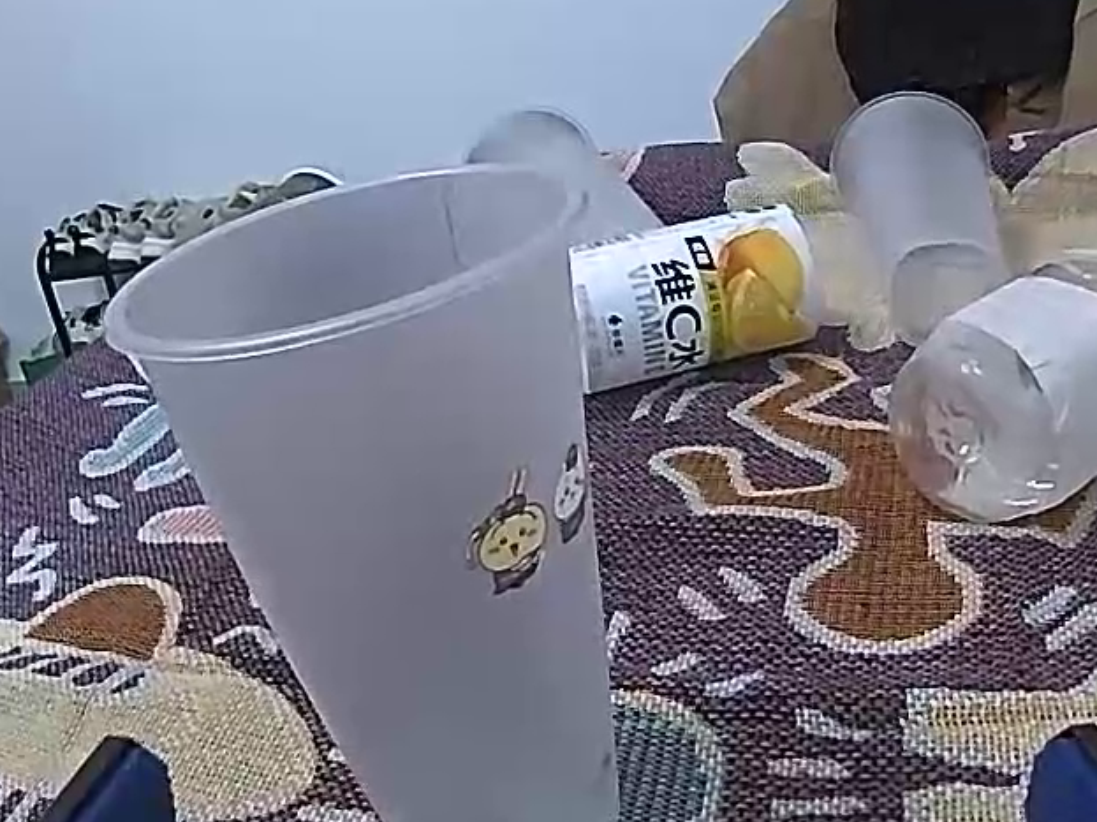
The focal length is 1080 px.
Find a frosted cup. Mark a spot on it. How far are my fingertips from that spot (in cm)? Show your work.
Where the fingertips would meet: at (603, 722), depth ≈ 12.9 cm
Frosted cup: at (365, 368), depth ≈ 15.6 cm
Forward = object depth - fingertip depth = 15.6 - 12.9 = 2.7 cm
Right of the fingertips ≈ -3.5 cm
Down from the fingertips ≈ -4.5 cm
Straight-line distance = √(forward² + right² + down²) = √(2.7² + (-3.5)² + (-4.5)²) = 6.3 cm
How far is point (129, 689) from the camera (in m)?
0.321
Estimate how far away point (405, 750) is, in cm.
20.5
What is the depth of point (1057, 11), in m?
0.932
